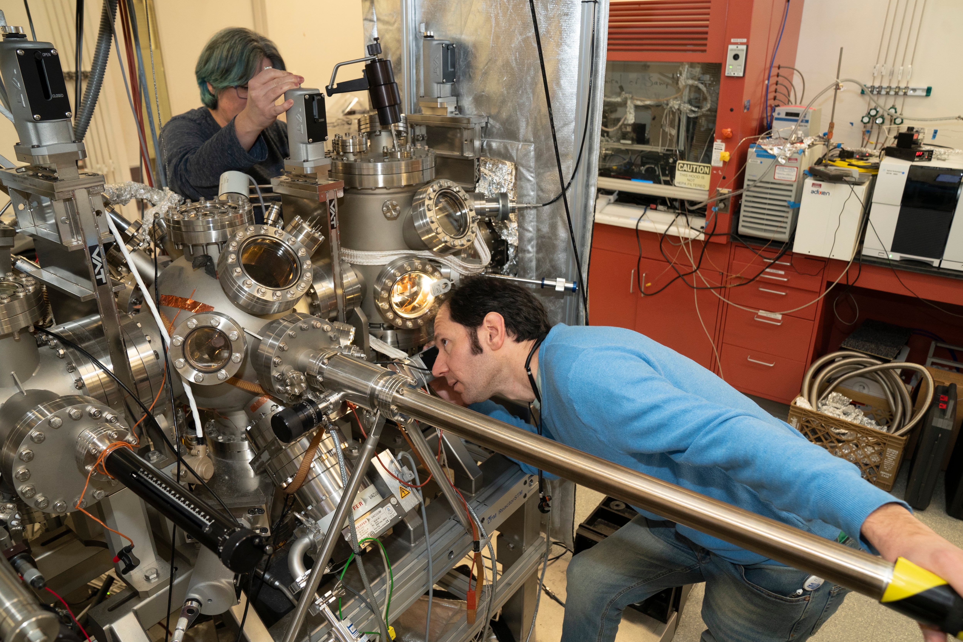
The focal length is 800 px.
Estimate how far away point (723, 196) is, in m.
2.686
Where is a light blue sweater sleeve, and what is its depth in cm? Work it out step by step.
Location: (711, 436)
Edges: (555, 370), (907, 508)
Apparent span = √((907 - 555)² + (508 - 370)²) = 378 px
Actual span ≈ 51.7 cm
Depth = focal length × actual span / apparent span = 800 × 51.7 / 378 = 109.4 cm
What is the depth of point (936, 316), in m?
2.943
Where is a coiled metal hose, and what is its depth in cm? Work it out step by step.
Location: (875, 372)
Edges: (809, 367), (931, 400)
Apparent span = √((931 - 809)² + (400 - 367)²) = 126 px
Actual span ≈ 40.5 cm
Depth = focal length × actual span / apparent span = 800 × 40.5 / 126 = 257.1 cm
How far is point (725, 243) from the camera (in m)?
2.803
